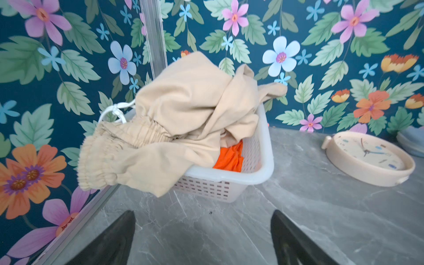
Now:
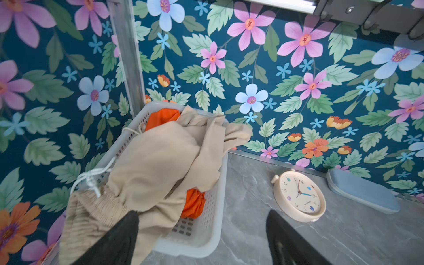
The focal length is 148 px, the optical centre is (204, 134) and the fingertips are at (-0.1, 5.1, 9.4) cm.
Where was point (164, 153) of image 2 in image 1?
[194, 72]
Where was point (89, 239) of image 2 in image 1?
[111, 153]
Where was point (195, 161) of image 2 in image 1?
[227, 88]
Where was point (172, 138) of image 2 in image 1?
[201, 62]
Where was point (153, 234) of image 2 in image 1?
[186, 161]
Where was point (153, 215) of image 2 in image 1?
[185, 149]
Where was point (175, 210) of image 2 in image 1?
[209, 154]
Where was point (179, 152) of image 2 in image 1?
[210, 74]
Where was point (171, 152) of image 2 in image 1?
[201, 73]
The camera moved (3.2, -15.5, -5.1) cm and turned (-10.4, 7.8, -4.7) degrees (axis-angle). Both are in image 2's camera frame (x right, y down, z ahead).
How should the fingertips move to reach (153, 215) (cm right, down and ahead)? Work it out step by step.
In image 1: (185, 149)
Lens distortion: small
With the camera's turn undone = (185, 149) rotated by (10.4, -7.8, 4.7) degrees = (164, 120)
Shift in y = 120 - 215 = -95 px
Pixels from centre = 120 - 134 = -14 px
Depth = (focal length · move down - pixels from centre · move ahead) / shift = (148 · (-15.5) - (-14) · (-5.1)) / (-95) = (-2294 - 71.4) / (-95) = -2365.4 / (-95) = 24.9 cm
Right of the camera ≈ -8.4 cm
Down from the camera ≈ 12.8 cm
From the fingertips = (right, down, depth) - fingertips = (-8.4, 12.8, 24.9) - (-0.1, 5.1, 9.4) = (-8.3, 7.7, 15.5) cm
Between the fingers? no
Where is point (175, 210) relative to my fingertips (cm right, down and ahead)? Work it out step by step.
In image 1: (209, 154)
Lens distortion: small
With the camera's turn undone = (209, 154) rotated by (10.4, -7.8, 4.7) degrees = (188, 127)
Shift in y = 127 - 210 = -83 px
Pixels from centre = 127 - 134 = -7 px
Depth = (focal length · move down - pixels from centre · move ahead) / shift = (148 · (-15.5) - (-7) · (-5.1)) / (-83) = (-2294 - 35.7) / (-83) = -2329.7 / (-83) = 28.1 cm
Right of the camera ≈ -5.4 cm
Down from the camera ≈ 13.6 cm
From the fingertips = (right, down, depth) - fingertips = (-5.4, 13.6, 28.1) - (-0.1, 5.1, 9.4) = (-5.3, 8.5, 18.7) cm
Between the fingers? no
